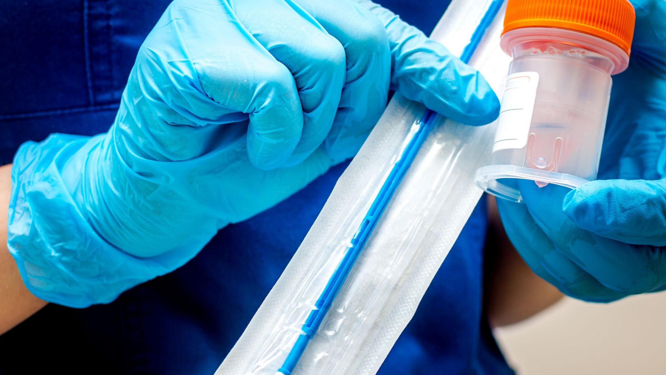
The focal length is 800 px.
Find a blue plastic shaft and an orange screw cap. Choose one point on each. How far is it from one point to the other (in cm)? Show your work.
Blue plastic shaft: pixel (388, 189), depth ≈ 28.4 cm
Orange screw cap: pixel (571, 9), depth ≈ 24.5 cm
Gap in the image plane ≈ 7.4 cm
Depth gap = 28.4 − 24.5 = 3.9 cm
Distance = √(gap in the image plane² + depth gap²) = √(7.4² + 3.9²) = 8.4 cm
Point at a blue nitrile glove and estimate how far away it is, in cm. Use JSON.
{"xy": [222, 124], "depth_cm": 28.2}
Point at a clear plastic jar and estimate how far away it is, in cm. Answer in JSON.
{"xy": [555, 87], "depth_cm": 25.5}
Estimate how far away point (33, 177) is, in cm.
29.3
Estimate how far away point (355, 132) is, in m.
0.30
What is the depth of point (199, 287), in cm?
32.3
